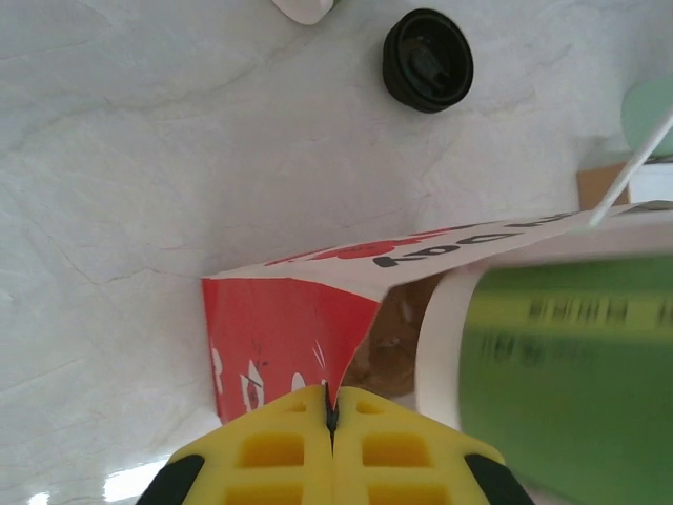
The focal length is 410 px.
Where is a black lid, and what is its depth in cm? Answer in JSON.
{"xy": [428, 65], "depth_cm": 38.7}
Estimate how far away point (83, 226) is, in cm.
28.4
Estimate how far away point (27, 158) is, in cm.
27.2
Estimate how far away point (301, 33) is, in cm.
35.7
